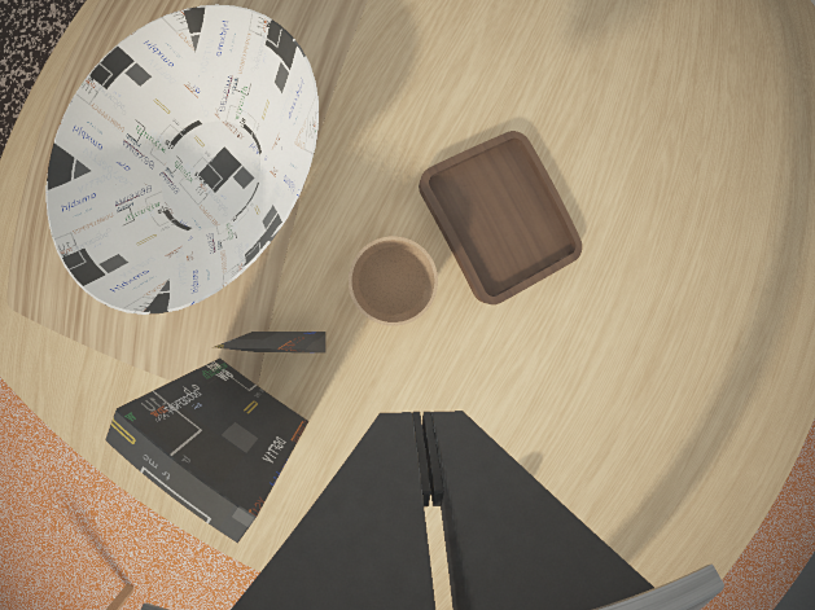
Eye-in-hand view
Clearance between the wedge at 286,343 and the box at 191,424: 2.1 cm
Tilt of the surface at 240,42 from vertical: 35 degrees
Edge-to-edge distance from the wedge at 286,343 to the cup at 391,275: 3.4 cm
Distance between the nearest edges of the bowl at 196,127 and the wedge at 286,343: 2.9 cm
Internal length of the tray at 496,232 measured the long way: 9.7 cm
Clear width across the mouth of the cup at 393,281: 5.1 cm
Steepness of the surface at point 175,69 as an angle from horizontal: 53 degrees
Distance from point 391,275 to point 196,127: 20.6 cm
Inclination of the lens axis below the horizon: 85 degrees
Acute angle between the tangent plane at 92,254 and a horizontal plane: 56 degrees
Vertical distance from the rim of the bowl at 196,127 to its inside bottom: 8.1 cm
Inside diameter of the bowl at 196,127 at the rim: 21.0 cm
